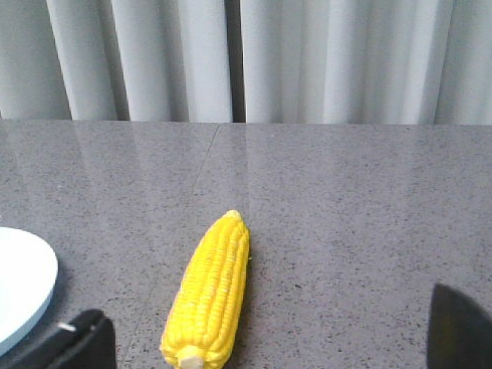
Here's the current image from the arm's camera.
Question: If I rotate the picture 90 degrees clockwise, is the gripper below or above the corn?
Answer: below

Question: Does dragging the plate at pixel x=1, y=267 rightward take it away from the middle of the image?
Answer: no

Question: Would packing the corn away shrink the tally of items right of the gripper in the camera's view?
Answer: no

